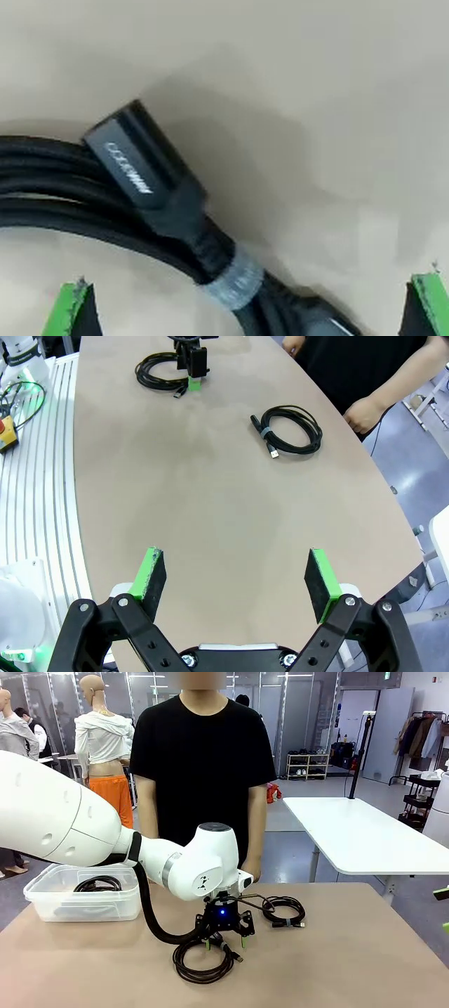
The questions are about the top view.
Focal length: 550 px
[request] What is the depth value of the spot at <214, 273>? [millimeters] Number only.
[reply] 137
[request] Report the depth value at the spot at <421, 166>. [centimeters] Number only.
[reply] 14.7
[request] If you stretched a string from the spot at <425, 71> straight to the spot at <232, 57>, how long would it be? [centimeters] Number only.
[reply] 5.1
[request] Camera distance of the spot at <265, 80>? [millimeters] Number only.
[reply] 137
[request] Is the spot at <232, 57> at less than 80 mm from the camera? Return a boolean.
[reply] False
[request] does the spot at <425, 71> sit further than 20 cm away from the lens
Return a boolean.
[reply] False
